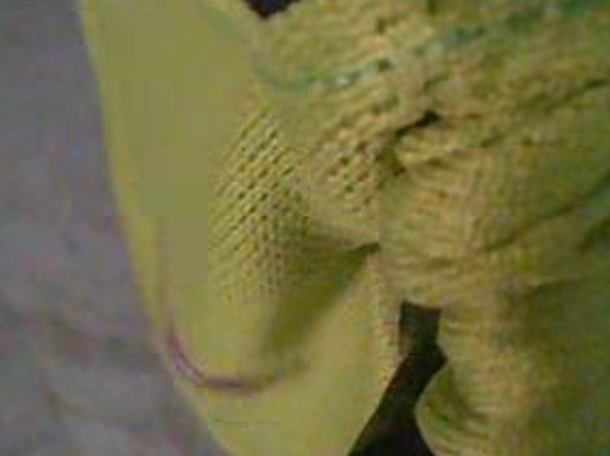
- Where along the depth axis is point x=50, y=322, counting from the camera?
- 0.702 m
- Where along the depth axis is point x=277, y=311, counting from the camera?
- 0.113 m
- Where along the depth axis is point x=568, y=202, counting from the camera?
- 0.053 m
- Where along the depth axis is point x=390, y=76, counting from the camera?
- 0.055 m
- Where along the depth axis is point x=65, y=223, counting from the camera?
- 0.730 m
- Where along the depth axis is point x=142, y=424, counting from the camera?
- 0.684 m
